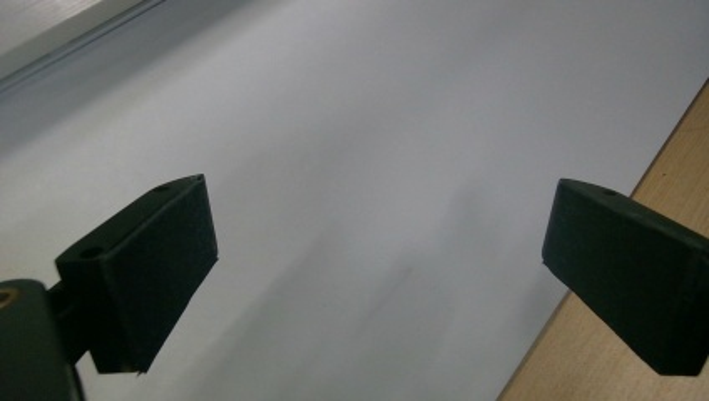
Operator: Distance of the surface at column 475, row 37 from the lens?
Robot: around 0.19 m
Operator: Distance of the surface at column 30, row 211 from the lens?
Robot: around 0.15 m
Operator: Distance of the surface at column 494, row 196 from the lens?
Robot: around 0.14 m
